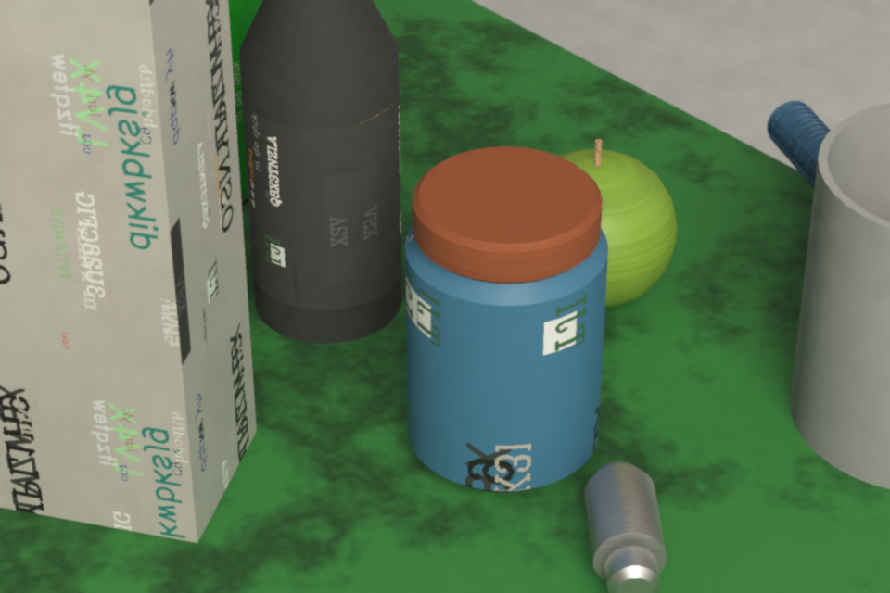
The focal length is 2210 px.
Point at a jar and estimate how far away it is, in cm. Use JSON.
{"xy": [505, 318], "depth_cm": 68.0}
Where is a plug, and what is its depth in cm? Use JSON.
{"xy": [625, 528], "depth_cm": 68.1}
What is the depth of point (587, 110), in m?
0.93
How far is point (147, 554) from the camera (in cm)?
70.6
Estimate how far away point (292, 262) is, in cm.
77.8
